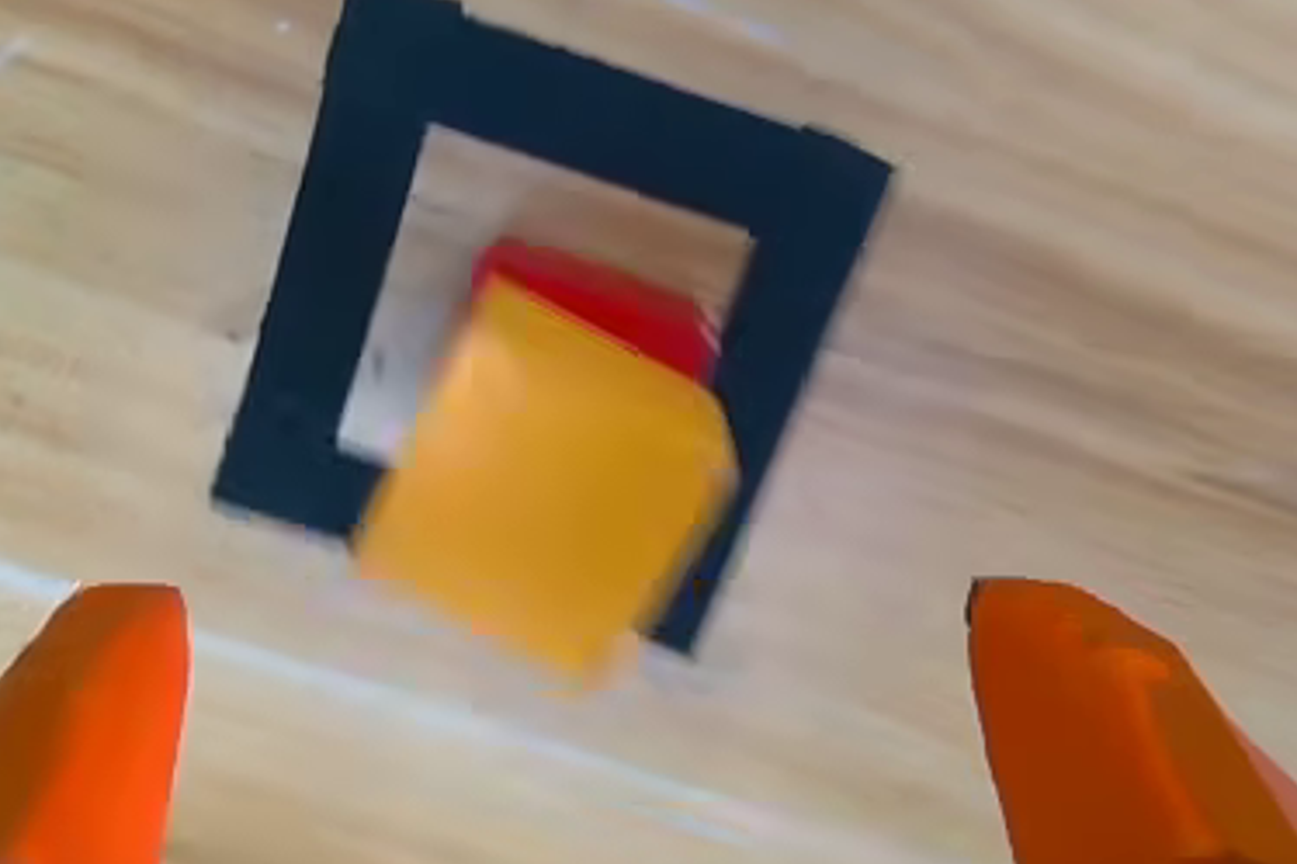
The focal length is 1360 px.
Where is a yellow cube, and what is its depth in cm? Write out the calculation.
Position in the image: (563, 480)
Opposite edges: (482, 629), (630, 347)
Span in the image = √((630 - 482)² + (629 - 347)²) = 318 px
True span ≈ 4.6 cm
Distance = focal length · true span / span in the image = 1360 · 4.6 / 318 = 19.7 cm
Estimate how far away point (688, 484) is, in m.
0.180
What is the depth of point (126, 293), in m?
0.258
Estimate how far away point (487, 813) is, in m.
0.290
